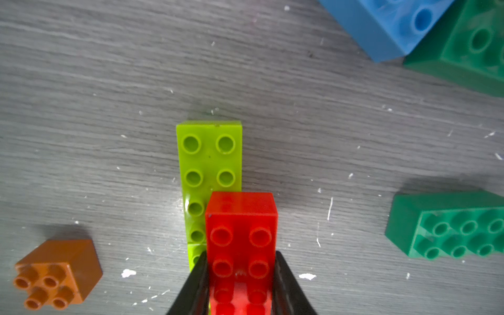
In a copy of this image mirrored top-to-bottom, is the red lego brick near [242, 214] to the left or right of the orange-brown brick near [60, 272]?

right

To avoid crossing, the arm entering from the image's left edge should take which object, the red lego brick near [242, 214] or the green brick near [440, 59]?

the red lego brick

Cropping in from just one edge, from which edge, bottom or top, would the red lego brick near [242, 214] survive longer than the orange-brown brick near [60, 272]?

bottom

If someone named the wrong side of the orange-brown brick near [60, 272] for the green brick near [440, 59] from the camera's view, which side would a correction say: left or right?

right

